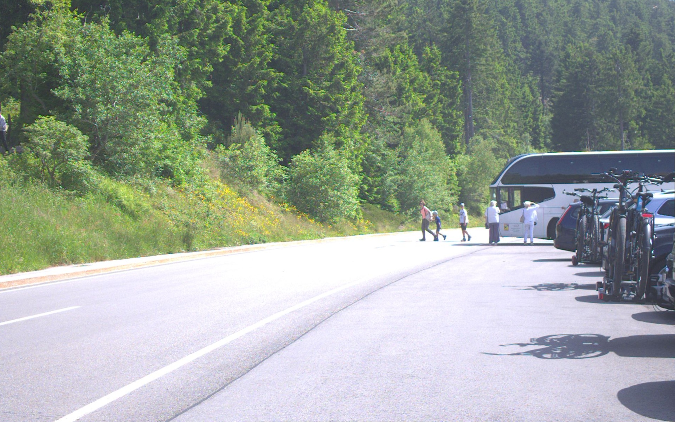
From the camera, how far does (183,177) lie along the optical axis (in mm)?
49505

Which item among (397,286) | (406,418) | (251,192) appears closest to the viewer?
(406,418)

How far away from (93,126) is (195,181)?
695cm

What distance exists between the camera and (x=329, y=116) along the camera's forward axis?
71.7 metres

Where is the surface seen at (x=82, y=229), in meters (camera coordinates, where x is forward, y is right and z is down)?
(33.81, -7.09, 0.64)

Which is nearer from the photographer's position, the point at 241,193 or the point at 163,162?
the point at 163,162

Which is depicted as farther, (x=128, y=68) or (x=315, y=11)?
(x=315, y=11)

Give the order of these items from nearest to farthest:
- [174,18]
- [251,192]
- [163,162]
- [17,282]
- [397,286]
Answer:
[397,286], [17,282], [163,162], [174,18], [251,192]

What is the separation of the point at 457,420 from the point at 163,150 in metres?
39.7

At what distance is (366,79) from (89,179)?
39386 mm

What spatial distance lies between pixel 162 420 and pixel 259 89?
6172 cm

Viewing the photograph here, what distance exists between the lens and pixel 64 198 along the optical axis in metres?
36.8

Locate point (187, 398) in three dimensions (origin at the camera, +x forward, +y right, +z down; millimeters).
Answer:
(9069, -1112, 1438)

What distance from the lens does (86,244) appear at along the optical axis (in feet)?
111

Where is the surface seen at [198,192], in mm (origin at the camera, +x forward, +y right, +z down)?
(49517, -5634, -591)

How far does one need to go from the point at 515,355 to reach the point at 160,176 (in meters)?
37.6

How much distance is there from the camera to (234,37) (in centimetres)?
6441

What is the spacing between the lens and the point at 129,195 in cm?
4082

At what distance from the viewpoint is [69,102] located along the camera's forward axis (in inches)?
1743

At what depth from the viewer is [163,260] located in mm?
32524

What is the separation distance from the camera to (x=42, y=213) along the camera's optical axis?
33.5 m

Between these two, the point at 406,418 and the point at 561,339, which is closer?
the point at 406,418

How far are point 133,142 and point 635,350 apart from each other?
36.4m
